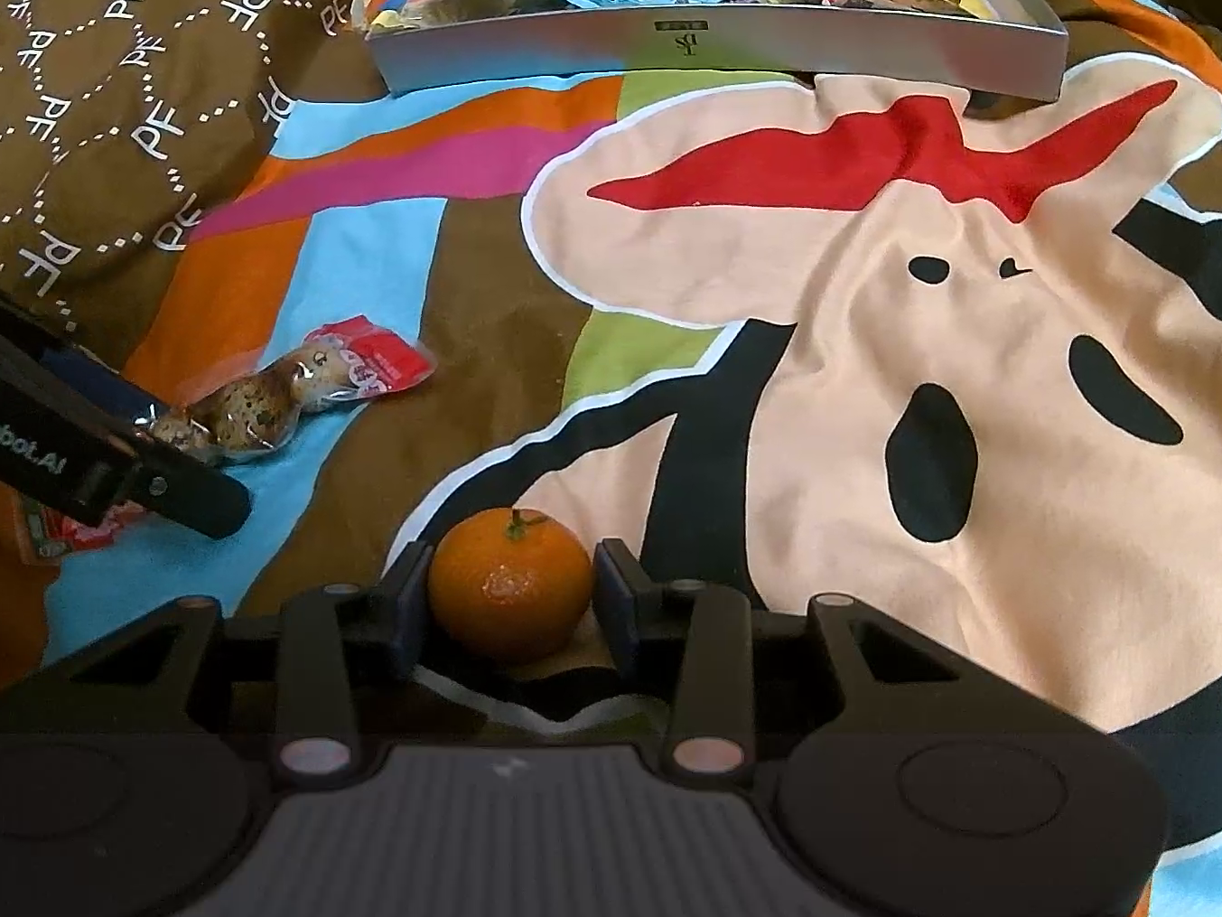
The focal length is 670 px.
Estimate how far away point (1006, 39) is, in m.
0.193
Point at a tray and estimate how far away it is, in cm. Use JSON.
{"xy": [726, 42], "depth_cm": 25.2}
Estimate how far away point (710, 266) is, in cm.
22.6
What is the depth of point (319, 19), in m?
0.366
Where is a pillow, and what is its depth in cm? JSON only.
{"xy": [99, 88], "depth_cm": 31.3}
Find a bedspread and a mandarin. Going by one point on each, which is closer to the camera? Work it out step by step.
Bedspread: at (778, 405), depth ≈ 18.3 cm
Mandarin: at (511, 586), depth ≈ 12.1 cm
Comparison: 12.1 < 18.3
Closer: mandarin
